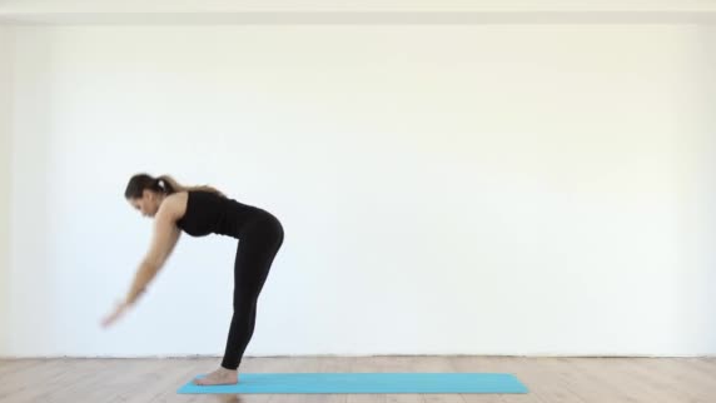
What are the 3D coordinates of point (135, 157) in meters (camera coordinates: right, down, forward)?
(-1.51, -0.30, 4.15)

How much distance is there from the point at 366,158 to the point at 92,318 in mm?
2116

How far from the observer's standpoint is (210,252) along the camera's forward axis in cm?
408

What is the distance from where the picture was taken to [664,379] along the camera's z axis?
3.22 metres

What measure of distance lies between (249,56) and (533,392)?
2.79m

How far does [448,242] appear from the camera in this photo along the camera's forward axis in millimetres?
4077

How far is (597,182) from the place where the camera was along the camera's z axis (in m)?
4.10

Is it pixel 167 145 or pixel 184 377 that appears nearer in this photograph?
pixel 184 377

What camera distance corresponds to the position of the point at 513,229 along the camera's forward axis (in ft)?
13.4

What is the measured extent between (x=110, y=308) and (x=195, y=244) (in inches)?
28.1

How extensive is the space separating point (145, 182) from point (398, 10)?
6.77ft

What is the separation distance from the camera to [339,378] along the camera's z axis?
3.16m

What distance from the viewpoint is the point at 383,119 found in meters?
4.14

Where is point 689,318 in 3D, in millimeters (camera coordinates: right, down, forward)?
(2178, 770, 4006)

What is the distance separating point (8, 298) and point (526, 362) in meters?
3.41

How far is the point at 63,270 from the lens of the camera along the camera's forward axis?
4078mm

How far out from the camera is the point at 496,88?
4.15 meters

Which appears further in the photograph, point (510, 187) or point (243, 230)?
point (510, 187)

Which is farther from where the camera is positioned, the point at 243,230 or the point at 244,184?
the point at 244,184

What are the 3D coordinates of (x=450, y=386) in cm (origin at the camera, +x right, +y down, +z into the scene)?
(45, 90, 297)

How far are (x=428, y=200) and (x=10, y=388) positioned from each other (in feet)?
8.62
